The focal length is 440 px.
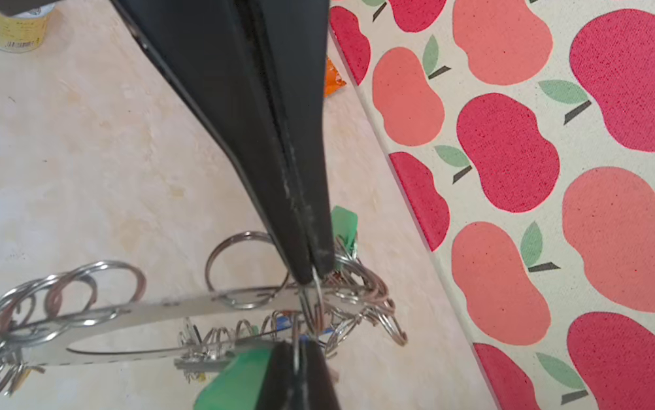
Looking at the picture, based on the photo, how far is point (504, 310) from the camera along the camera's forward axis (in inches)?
31.20

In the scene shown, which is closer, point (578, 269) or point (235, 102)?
point (235, 102)

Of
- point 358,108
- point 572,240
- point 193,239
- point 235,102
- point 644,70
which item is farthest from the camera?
point 358,108

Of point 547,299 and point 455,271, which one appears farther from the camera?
point 455,271

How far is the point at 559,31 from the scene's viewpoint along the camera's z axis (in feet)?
2.14

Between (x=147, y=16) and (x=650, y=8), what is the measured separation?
0.72 metres

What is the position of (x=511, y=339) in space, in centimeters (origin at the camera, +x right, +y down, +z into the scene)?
(29.6, 19.4, 79.6)

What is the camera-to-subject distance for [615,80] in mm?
622

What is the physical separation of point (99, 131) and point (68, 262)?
147 millimetres

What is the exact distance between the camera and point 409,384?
2.236 ft

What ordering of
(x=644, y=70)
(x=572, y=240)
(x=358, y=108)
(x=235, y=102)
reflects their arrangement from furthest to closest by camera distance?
1. (x=358, y=108)
2. (x=572, y=240)
3. (x=644, y=70)
4. (x=235, y=102)

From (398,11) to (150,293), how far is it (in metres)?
0.64

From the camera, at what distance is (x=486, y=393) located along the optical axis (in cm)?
78.1

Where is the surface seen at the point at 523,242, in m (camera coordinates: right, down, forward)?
(0.309, 0.047, 0.750)

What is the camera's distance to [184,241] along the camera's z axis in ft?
1.73

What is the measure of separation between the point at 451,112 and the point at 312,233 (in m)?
0.74

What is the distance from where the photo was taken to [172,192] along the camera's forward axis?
0.54 m

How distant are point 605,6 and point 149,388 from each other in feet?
2.37

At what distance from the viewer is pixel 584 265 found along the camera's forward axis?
27.62 inches

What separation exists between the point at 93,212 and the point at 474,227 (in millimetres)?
603

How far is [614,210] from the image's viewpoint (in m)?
0.66

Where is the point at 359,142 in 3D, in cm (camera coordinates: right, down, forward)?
(5.8, -11.3, 81.2)
